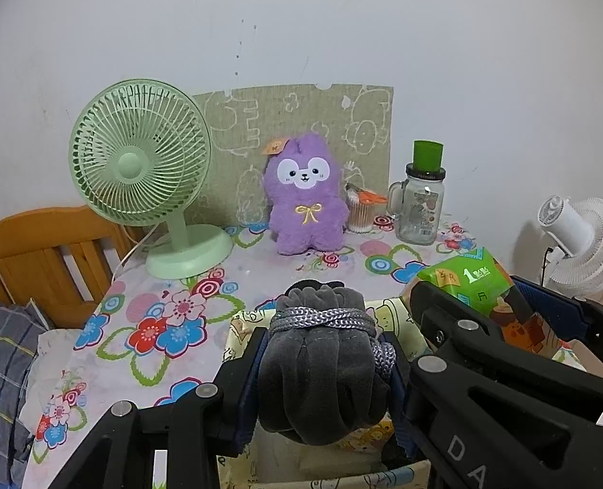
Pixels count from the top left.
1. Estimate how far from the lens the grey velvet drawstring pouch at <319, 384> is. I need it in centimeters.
8.0 cm
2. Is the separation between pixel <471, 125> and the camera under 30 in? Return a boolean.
True
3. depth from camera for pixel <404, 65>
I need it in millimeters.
482 mm
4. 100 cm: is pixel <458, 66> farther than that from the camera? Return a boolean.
False
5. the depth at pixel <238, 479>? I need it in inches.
5.2 in
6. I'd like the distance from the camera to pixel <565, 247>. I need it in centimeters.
51.7 cm
